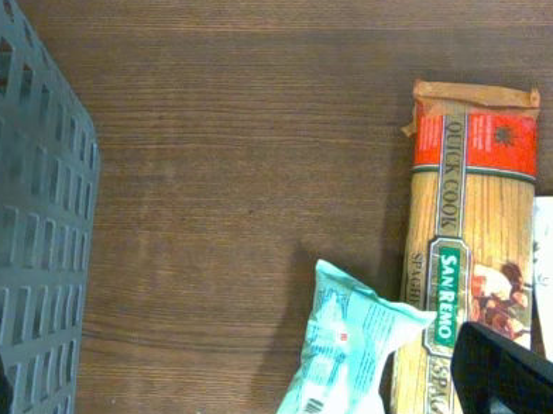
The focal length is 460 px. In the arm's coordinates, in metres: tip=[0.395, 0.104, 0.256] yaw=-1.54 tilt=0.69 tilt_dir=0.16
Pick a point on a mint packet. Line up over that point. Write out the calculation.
Mint packet: pixel (361, 324)
Going straight down, the gripper lands at: (264, 312)
Error right in the image ≈ 0.067 m
Error up in the image ≈ -0.006 m
Image right, in the arm's axes = (cos(yaw), sin(yaw)) = (cos(-1.54), sin(-1.54)) = (0.031, -1.000)
Image up, in the arm's axes = (-sin(yaw), cos(yaw)) = (1.000, 0.031)
Move = error right * image right + error up * image up = 0.067 * (0.031, -1.000) + (-0.006) * (1.000, 0.031) = (-0.004, -0.067) m
New position = tip + move = (0.395, 0.104) + (-0.004, -0.067) = (0.391, 0.037) m
Distance to move = sqrt((-0.004)^2 + (-0.067)^2) = 0.067 m
Already lined up (within 0.02 m)? 0.067 >= 0.02, so no
